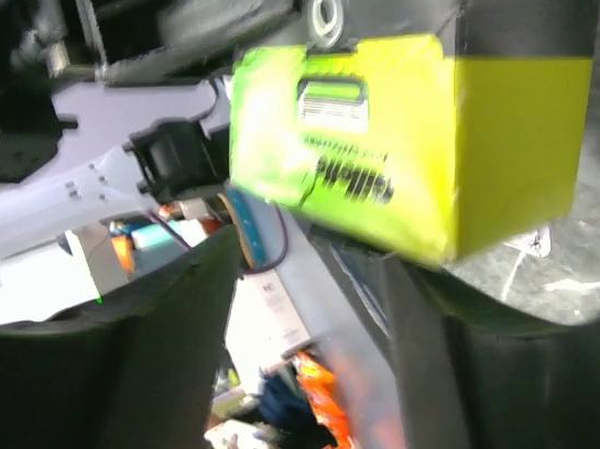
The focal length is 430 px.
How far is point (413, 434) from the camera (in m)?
0.097
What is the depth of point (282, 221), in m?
0.596
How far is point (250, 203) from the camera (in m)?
0.813
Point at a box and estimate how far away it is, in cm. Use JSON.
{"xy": [411, 116], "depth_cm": 9.3}
